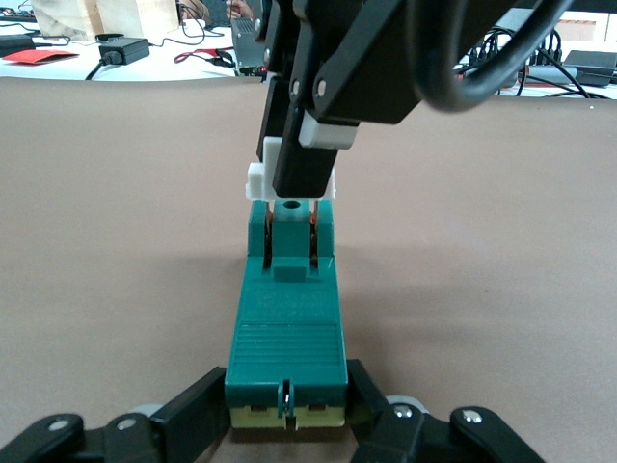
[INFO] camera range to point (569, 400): 15.4 cm
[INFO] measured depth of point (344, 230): 25.2 cm
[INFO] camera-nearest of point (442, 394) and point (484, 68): point (484, 68)
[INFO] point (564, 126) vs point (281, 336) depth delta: 30.8 cm
